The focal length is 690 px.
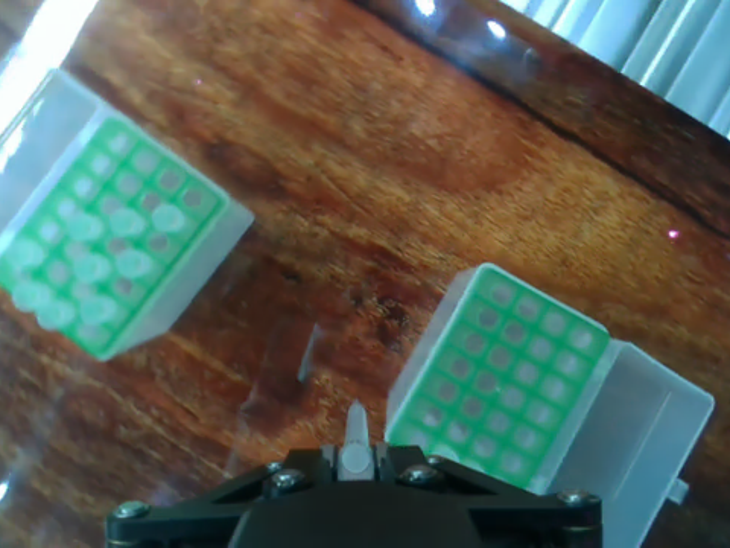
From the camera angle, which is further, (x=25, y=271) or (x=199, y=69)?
(x=199, y=69)

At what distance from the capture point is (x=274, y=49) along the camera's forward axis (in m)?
0.528

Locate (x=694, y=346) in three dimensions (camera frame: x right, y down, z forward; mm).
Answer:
(252, 55, 527)

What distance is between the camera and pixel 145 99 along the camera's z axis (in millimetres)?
530

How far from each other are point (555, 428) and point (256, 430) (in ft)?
0.785

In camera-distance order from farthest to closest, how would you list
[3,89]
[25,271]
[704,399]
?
1. [3,89]
2. [704,399]
3. [25,271]

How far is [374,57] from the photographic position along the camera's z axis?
1.730 ft

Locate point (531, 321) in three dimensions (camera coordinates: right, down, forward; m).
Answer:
(0.096, 0.028, 0.396)

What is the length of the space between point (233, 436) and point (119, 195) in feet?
0.726

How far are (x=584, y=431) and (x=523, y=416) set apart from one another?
12.6cm

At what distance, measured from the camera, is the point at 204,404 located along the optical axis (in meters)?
0.532

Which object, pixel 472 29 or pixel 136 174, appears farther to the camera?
pixel 472 29

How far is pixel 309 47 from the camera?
20.78 inches

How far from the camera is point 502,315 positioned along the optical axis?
0.397 m

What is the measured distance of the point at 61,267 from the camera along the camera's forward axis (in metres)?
0.395

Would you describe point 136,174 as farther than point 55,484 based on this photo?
No

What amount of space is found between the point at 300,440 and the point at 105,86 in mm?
311

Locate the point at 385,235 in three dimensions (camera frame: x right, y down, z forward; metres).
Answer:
(0.016, -0.030, 0.529)

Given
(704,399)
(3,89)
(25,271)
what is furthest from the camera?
(3,89)

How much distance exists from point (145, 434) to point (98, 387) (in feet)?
0.169

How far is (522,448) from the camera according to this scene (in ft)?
1.299

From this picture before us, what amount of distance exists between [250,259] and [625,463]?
0.311 metres

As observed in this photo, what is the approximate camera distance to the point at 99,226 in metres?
0.395
